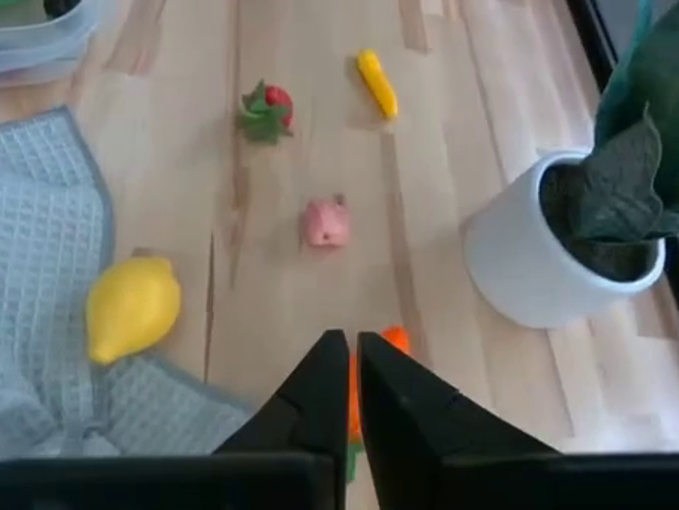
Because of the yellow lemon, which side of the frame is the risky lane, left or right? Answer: left
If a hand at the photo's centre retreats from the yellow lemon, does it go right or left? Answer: right
